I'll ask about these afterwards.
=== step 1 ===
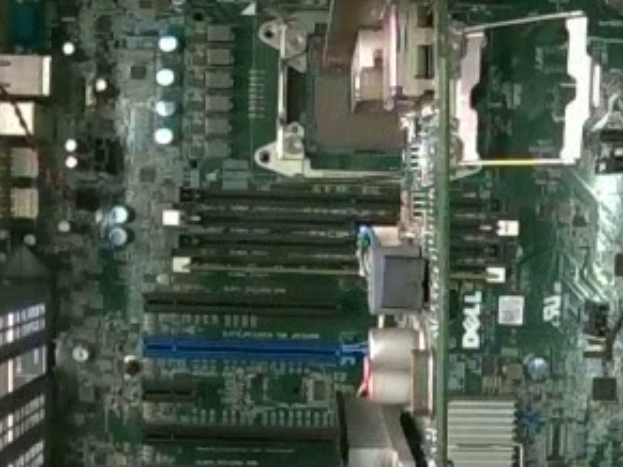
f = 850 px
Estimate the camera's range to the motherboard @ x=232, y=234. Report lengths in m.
Around 0.387 m.
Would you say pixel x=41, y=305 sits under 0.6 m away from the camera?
Yep.
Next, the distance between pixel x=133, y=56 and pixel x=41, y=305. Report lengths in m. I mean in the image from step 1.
Approximately 0.120 m.
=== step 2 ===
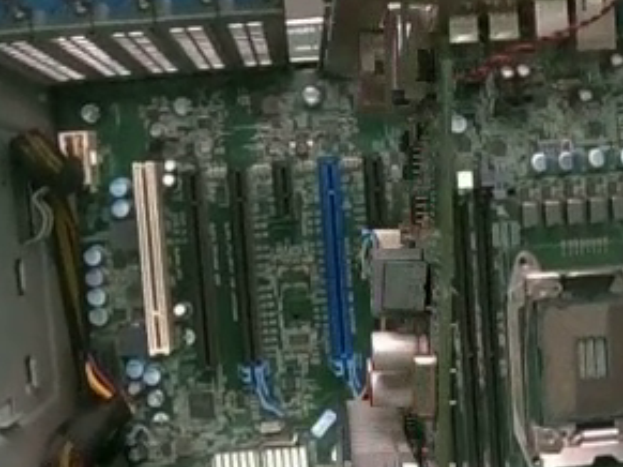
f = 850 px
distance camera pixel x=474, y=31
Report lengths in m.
0.372 m from the camera.
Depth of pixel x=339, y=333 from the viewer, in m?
Maybe 0.383 m.
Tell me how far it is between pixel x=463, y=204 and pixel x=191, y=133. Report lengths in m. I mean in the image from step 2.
Around 0.128 m, point to point.
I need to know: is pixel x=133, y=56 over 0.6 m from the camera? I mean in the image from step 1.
Nope.
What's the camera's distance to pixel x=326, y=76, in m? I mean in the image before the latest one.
Pixel x=326, y=76 sits about 0.386 m away.
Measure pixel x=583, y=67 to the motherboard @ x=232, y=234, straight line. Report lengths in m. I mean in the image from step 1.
Looks like 0.167 m.
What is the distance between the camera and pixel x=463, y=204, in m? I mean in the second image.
I'd say 0.386 m.
